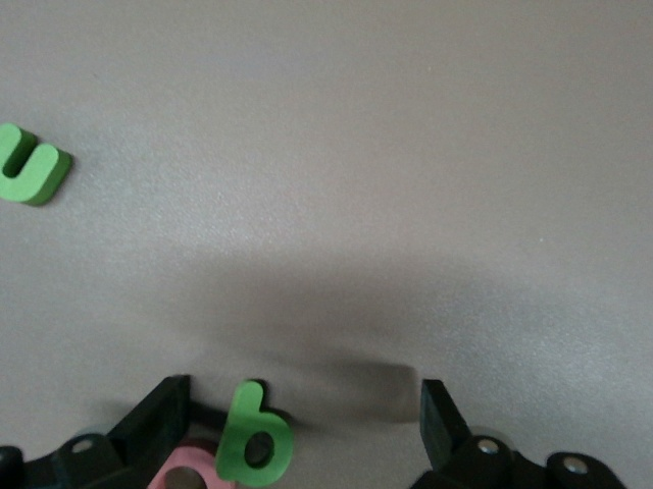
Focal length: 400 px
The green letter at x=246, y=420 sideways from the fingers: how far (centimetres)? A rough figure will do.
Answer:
2 centimetres to the left
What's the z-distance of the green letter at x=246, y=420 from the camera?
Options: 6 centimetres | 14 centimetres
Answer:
14 centimetres
